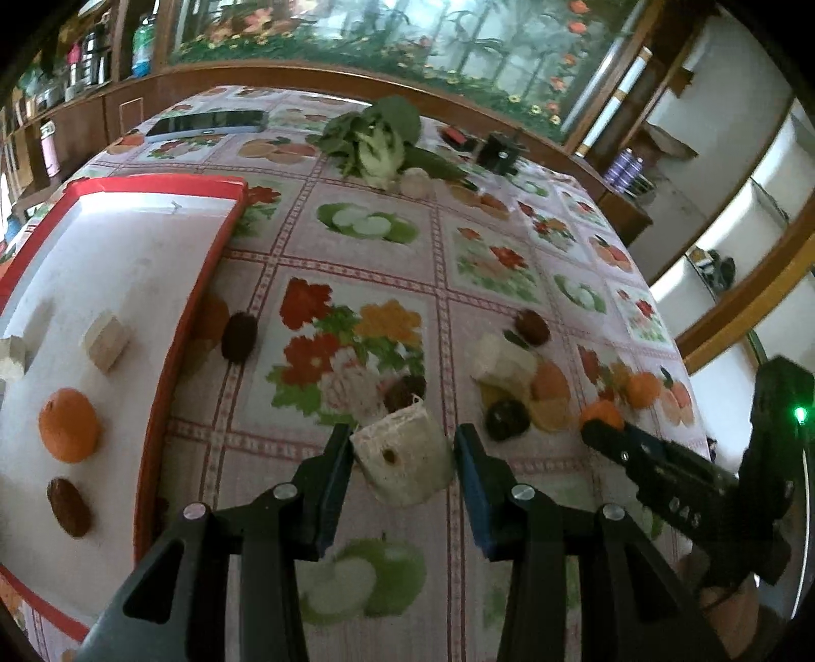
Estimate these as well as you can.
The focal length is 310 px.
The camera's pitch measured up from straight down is 40°.
